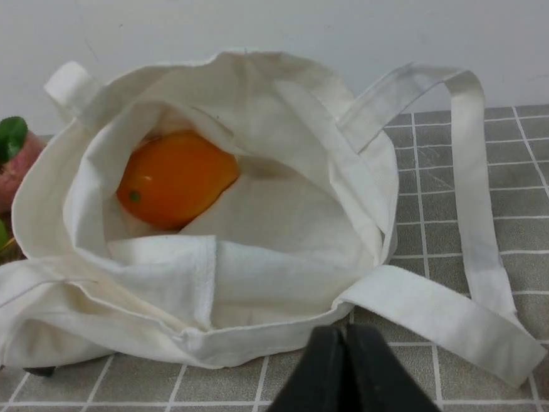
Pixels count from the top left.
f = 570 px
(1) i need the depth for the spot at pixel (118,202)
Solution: 39.5 cm
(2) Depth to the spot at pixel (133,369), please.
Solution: 34.2 cm
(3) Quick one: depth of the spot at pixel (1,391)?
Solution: 34.4 cm
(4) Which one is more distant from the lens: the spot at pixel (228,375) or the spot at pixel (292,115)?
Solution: The spot at pixel (292,115)
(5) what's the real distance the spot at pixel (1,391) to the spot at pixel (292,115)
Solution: 24.9 cm
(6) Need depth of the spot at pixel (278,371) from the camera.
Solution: 32.3 cm
